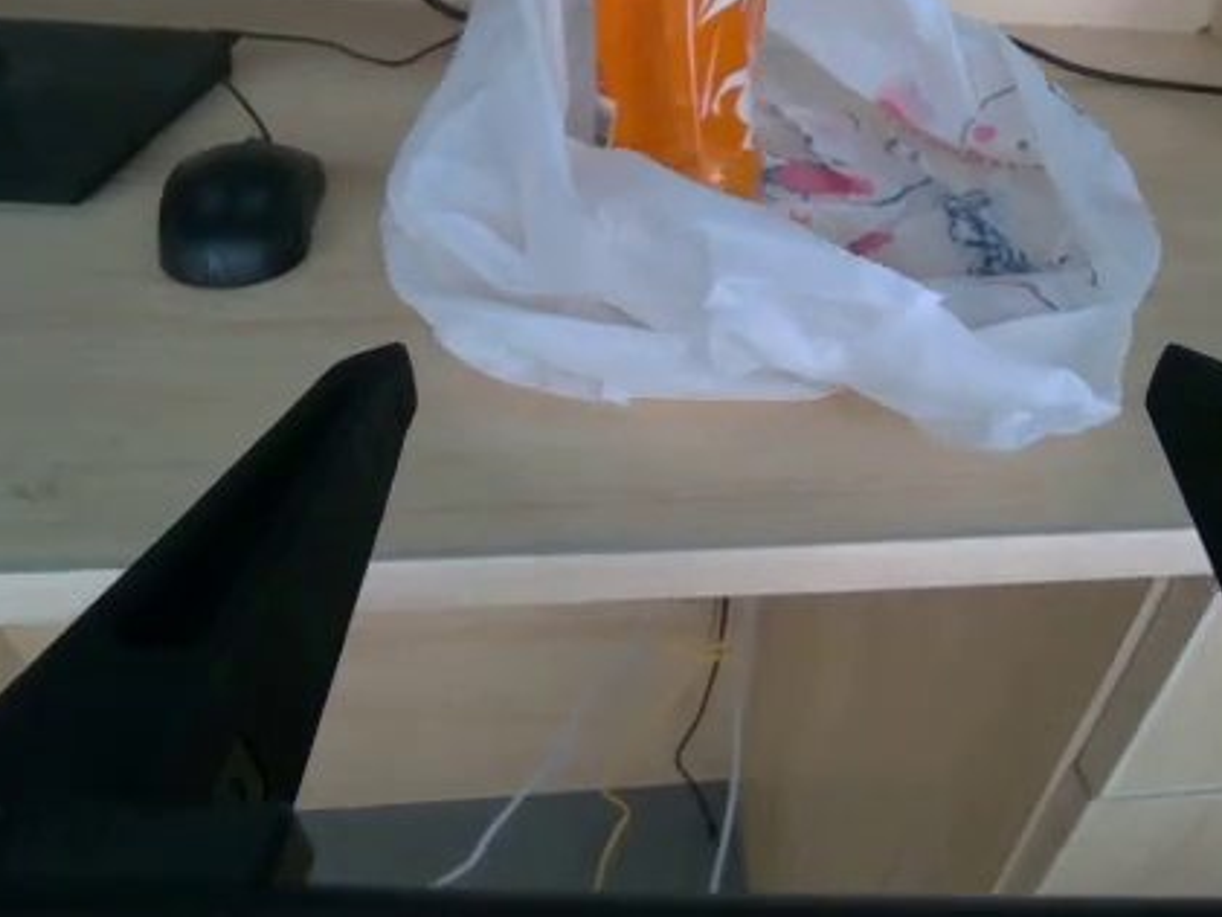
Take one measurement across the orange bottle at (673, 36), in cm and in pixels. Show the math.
Actual size ≈ 5.9 cm
Endpoints: (599, 36), (761, 36)
Size in the image = 761 − 599 = 162 px
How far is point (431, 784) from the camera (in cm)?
111.6
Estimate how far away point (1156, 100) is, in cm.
57.1
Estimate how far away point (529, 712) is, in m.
1.04
